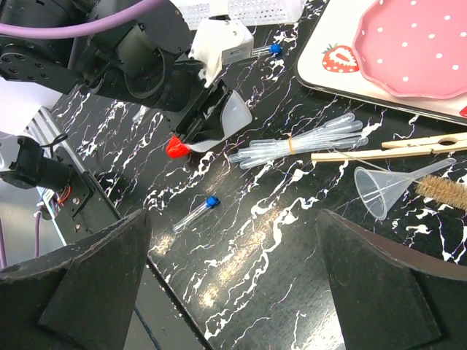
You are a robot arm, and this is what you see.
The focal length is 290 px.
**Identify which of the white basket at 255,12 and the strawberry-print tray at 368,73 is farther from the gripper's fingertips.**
The white basket

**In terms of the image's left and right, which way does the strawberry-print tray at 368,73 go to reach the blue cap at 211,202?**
Left

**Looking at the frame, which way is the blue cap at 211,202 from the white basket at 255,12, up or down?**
Down

